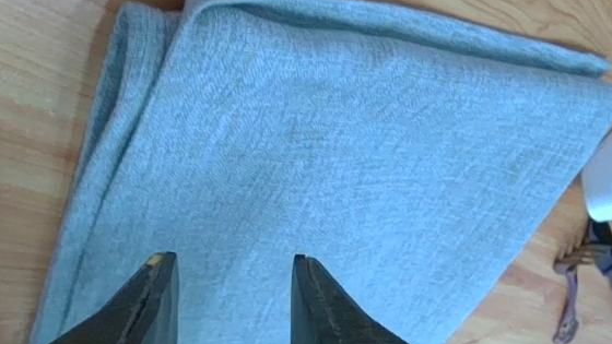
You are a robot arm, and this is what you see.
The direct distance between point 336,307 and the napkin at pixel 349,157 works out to 17.1 cm.
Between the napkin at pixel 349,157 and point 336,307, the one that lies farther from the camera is the napkin at pixel 349,157.
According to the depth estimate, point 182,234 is 26.1 cm from the camera.
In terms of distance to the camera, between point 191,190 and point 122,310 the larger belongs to point 191,190.
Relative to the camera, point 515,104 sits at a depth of 30.3 cm.
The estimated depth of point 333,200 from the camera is 29.6 cm.
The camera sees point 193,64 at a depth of 20.5 cm.
